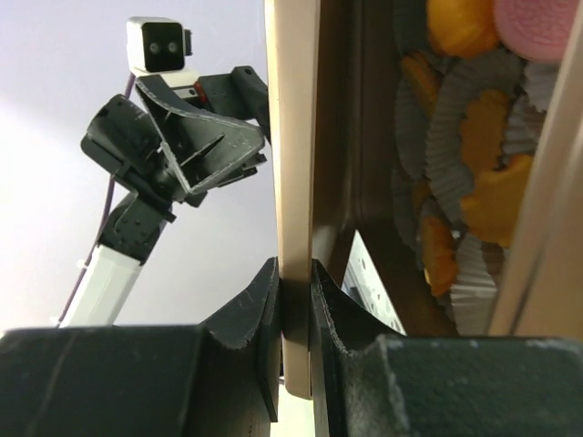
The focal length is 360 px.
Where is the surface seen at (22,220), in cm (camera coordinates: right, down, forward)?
(-53.9, -0.7, 68.9)

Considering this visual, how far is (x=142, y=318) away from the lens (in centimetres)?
82.3

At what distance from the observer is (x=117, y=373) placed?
0.031m

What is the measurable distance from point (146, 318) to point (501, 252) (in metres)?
0.829

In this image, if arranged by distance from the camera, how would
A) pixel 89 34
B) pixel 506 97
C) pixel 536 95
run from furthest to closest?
pixel 89 34
pixel 506 97
pixel 536 95

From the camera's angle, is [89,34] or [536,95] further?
[89,34]

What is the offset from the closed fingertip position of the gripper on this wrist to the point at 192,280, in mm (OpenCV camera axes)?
(-234, 108, 646)

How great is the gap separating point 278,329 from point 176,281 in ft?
2.420

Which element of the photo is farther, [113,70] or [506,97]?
[113,70]

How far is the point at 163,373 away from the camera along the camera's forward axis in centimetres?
3.1

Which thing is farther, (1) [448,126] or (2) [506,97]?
(1) [448,126]

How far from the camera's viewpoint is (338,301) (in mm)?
97

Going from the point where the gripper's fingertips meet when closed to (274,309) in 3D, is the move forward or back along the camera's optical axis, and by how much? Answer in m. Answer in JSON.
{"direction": "back", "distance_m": 0.054}

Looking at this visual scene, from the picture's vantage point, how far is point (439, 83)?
0.630 feet

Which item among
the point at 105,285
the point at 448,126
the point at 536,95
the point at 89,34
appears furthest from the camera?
the point at 89,34

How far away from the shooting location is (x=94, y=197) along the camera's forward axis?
687 millimetres

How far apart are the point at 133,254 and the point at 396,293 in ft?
1.018

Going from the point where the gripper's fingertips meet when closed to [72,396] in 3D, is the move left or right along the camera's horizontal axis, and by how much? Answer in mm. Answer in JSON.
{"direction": "left", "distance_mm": 18}

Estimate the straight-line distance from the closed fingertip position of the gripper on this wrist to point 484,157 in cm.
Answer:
10.7

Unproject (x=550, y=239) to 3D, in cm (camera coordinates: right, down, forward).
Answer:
(6.3, 0.4, 8.8)

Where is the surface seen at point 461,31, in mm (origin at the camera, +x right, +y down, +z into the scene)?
(58, -69, 127)

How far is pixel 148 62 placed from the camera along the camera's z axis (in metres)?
0.310

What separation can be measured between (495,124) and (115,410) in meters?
0.180

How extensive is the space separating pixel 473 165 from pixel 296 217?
12.2cm

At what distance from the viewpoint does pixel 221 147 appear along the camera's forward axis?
0.874ft

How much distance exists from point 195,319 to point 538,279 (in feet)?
2.741

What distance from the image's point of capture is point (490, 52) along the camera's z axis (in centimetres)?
15.4
